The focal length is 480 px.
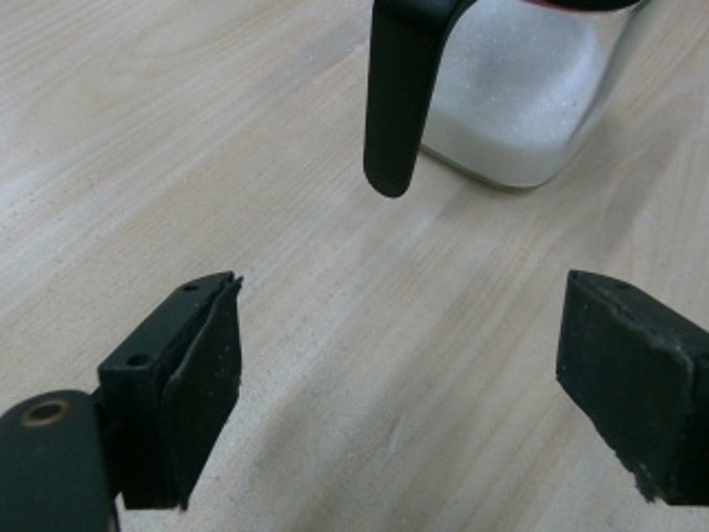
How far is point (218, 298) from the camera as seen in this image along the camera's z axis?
8.7cm

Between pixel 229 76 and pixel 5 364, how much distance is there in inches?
5.20

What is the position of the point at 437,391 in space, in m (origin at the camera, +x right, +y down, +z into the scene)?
(0.023, 0.034, 0.131)

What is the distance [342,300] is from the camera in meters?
0.146

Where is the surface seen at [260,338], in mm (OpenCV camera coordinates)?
(-27, 21, 140)

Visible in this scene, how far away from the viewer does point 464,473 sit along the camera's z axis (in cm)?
12.0

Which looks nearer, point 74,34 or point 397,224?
point 397,224

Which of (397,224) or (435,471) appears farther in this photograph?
(397,224)

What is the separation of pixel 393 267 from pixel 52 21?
0.200m

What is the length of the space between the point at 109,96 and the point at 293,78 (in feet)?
0.242

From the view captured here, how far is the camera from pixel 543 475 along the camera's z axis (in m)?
0.120

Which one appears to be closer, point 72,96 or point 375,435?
point 375,435

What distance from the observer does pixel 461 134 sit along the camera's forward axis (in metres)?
0.161

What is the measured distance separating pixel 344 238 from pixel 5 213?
0.379ft

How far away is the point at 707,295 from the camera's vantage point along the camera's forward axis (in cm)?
14.5

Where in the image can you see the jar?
(526,100)

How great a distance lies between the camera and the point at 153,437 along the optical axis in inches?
2.60

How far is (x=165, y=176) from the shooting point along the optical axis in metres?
0.172
